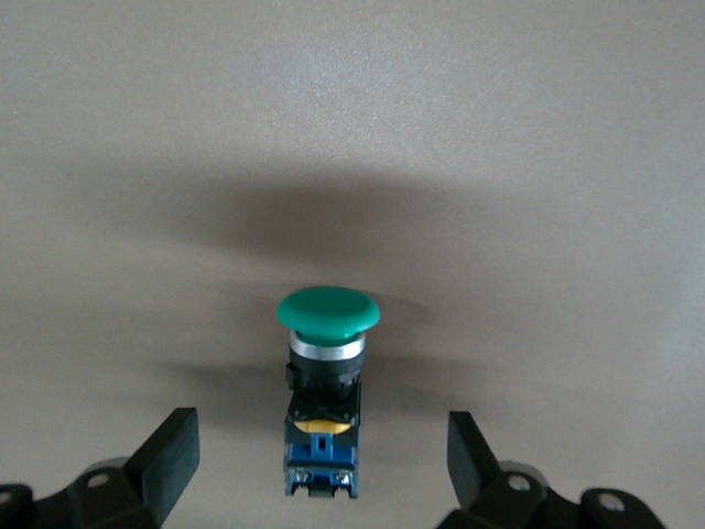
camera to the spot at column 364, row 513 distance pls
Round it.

around 21 centimeters

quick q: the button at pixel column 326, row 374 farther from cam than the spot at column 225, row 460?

no

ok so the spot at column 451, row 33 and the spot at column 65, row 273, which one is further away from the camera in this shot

the spot at column 65, row 273

